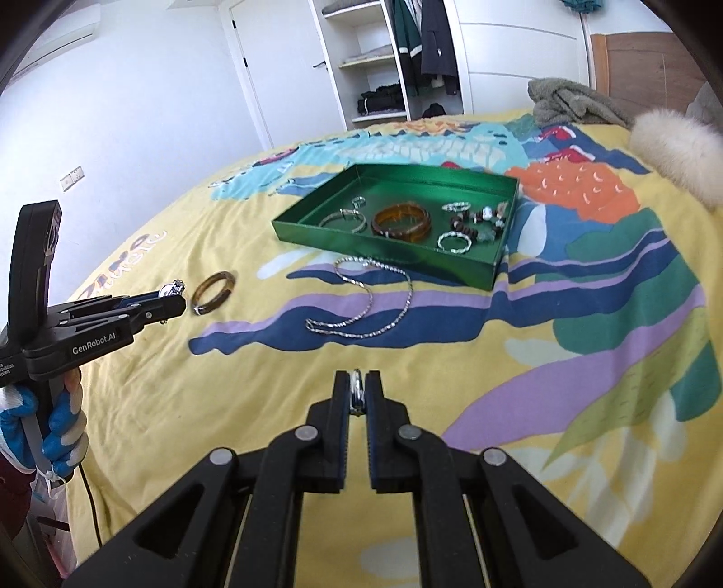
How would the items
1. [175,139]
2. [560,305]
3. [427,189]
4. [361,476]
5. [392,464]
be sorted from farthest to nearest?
[175,139], [427,189], [560,305], [361,476], [392,464]

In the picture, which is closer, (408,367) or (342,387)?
(342,387)

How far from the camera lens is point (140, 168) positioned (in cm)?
127.6

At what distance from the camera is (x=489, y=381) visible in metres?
0.174

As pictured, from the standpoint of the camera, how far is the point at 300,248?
1.179ft

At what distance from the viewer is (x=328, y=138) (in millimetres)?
942

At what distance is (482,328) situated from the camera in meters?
0.206

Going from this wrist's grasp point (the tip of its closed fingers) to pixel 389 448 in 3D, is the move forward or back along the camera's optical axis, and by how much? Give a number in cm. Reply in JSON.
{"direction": "back", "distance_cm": 5.7}

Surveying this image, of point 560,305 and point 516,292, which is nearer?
point 560,305

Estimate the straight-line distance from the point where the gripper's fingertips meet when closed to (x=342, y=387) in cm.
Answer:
2.7

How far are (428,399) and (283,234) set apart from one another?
0.981 ft

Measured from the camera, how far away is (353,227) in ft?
1.211

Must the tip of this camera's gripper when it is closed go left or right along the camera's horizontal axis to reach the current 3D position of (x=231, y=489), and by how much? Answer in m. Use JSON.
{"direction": "left", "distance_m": 0.034}

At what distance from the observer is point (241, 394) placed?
8.68 inches

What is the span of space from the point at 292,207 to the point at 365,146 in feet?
1.382

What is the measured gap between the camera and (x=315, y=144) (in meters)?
0.862

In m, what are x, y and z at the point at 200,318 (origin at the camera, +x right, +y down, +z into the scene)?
(-0.203, 0.018, 0.317)

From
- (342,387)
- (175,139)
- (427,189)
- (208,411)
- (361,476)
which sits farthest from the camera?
(175,139)

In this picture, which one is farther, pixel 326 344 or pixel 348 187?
pixel 348 187

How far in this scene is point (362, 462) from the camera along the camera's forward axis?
15.9cm

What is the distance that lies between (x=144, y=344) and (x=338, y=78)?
1.689 metres

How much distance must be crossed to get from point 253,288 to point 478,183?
0.360 m

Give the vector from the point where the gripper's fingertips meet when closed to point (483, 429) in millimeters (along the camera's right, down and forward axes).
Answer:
(79, 43, 22)

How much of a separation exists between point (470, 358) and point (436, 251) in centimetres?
10.5

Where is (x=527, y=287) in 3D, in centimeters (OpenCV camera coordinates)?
(15.5, -1.6, 21.9)

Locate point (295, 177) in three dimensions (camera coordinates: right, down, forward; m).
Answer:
(-0.149, -0.304, 0.605)

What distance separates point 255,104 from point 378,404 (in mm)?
2818
